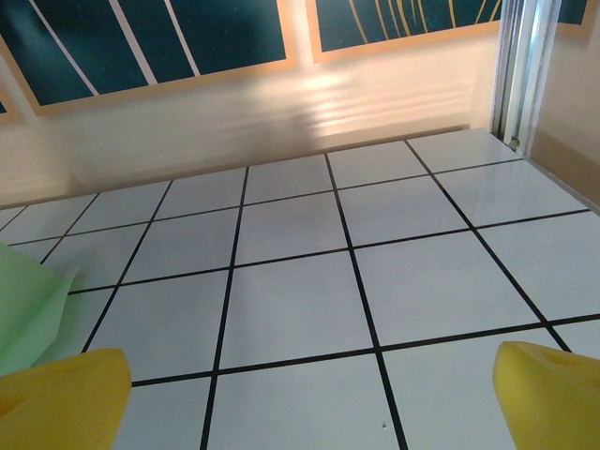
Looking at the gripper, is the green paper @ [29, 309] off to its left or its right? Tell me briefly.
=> Easy: left.
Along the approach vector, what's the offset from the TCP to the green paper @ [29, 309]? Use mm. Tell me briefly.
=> Still 163 mm.
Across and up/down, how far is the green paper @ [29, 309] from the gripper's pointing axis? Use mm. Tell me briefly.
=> You'd move 217 mm to the left and 115 mm down.
